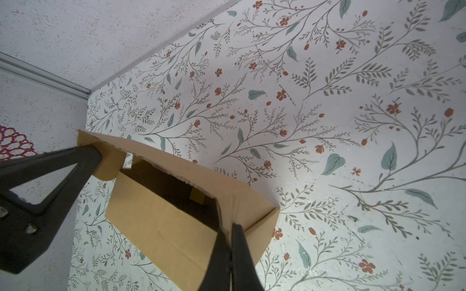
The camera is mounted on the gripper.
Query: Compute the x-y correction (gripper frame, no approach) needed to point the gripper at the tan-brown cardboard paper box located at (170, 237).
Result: left by 2.1 inches, down by 1.6 inches
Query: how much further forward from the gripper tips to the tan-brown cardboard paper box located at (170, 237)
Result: approx. 1.1 inches
